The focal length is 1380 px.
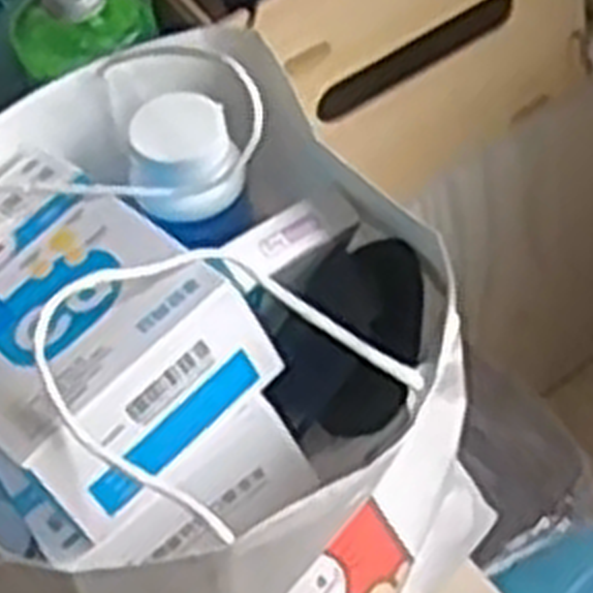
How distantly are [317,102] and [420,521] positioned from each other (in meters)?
0.210

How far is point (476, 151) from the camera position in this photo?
2.556 ft

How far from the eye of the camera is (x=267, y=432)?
0.534 meters

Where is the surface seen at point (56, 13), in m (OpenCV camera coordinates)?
(-0.104, -0.124, 0.609)

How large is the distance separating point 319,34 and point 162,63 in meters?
0.089

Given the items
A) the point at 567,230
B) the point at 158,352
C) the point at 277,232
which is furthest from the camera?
the point at 567,230

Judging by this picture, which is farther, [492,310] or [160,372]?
[492,310]

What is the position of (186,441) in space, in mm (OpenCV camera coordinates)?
(-40, 53, 517)

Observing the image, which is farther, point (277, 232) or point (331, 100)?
point (331, 100)

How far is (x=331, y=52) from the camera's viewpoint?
66.7 cm

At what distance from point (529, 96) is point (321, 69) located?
15.9 cm

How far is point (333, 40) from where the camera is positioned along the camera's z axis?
66.2cm

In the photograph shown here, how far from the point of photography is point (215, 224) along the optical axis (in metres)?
0.599

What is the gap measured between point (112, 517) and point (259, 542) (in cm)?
7.2

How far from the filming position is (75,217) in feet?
1.805

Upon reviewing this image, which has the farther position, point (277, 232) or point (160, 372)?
point (277, 232)

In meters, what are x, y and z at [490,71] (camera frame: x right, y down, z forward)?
(0.105, -0.122, 0.739)

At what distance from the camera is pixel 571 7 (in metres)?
0.747

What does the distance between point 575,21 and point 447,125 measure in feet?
0.313

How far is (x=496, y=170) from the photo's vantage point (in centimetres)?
83.4

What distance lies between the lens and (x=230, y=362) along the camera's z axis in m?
0.512

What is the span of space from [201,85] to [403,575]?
0.762 feet

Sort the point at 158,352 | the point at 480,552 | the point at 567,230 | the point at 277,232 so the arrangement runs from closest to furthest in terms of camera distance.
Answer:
the point at 158,352 < the point at 277,232 < the point at 480,552 < the point at 567,230
